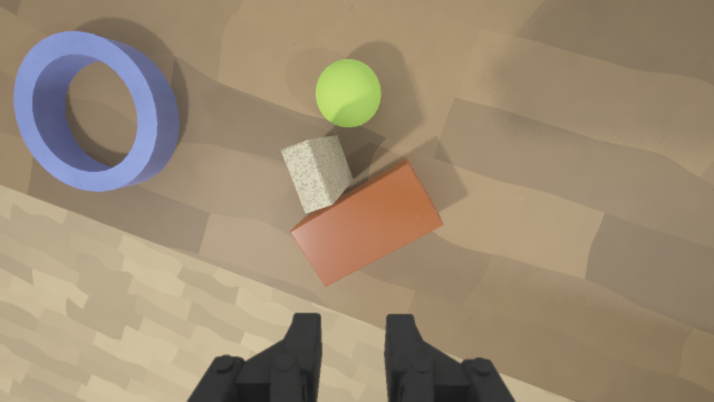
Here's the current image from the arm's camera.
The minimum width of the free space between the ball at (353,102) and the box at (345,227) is 0.034 m.
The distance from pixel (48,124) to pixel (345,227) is 0.222 m.
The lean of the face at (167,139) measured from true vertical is 0 deg.
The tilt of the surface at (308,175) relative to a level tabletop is 0 deg.
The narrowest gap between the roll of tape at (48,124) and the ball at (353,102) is 0.105 m.
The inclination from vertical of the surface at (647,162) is 90 deg.
